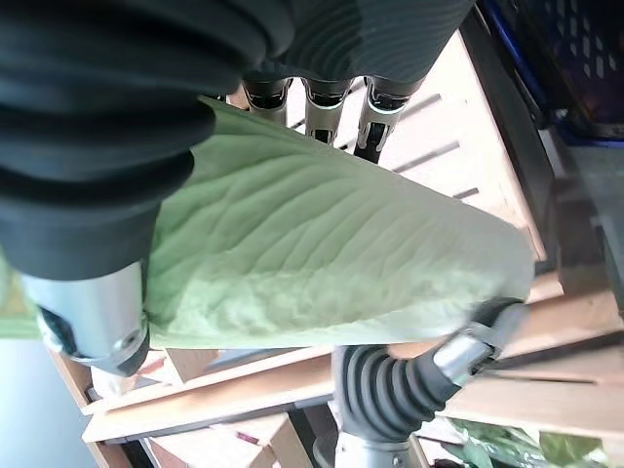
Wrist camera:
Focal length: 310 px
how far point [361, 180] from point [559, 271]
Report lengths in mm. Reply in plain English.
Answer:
approx 436 mm
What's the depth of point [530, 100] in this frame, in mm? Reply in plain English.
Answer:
Estimated at 375 mm.
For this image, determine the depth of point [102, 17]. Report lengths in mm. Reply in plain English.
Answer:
Somewhere near 42 mm.
